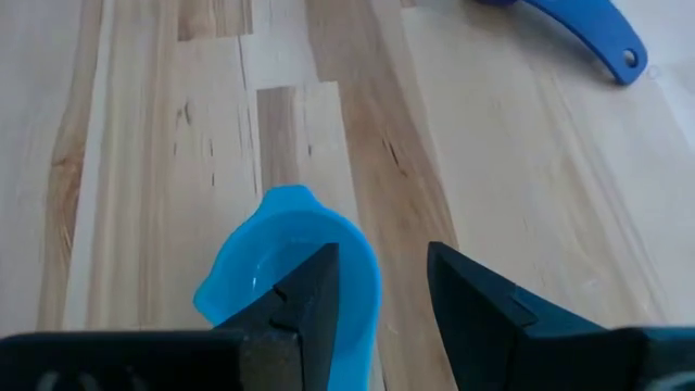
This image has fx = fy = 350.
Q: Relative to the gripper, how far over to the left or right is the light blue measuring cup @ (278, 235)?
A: left by 0.04 m
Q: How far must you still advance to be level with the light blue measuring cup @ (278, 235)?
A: roughly 0.03 m
